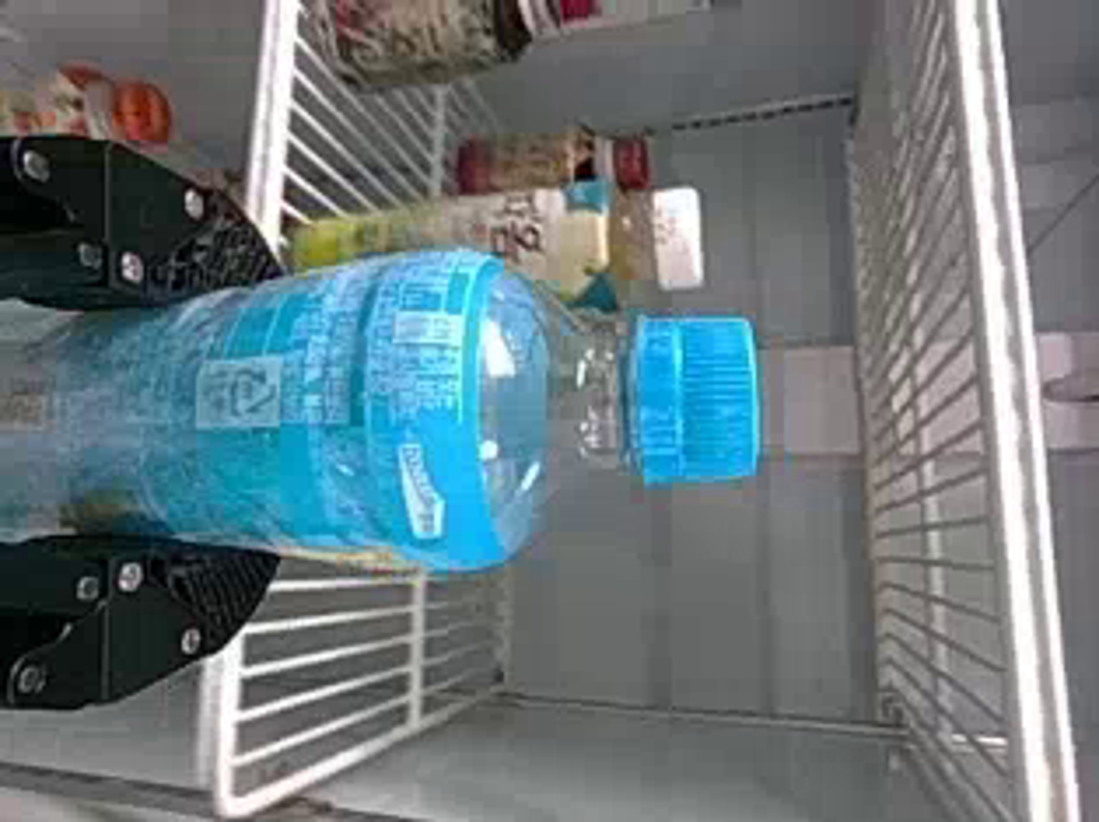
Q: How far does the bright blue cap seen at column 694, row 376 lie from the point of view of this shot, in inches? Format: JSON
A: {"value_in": 5}
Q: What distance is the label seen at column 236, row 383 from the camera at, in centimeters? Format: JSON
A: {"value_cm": 13}
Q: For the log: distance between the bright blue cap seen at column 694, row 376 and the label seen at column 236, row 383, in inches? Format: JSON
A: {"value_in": 3}
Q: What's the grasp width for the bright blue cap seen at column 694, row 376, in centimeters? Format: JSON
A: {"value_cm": 2}
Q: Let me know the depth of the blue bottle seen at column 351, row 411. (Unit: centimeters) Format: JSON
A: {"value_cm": 13}
